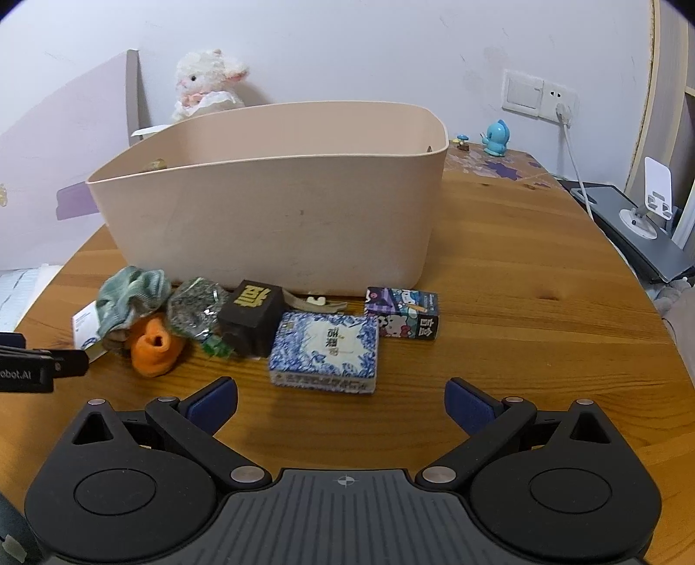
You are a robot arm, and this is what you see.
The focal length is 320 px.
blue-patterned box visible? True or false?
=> True.
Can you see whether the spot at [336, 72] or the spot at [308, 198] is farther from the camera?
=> The spot at [336, 72] is more distant.
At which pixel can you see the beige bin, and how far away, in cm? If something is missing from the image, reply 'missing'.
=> [269, 217], 18.9 cm
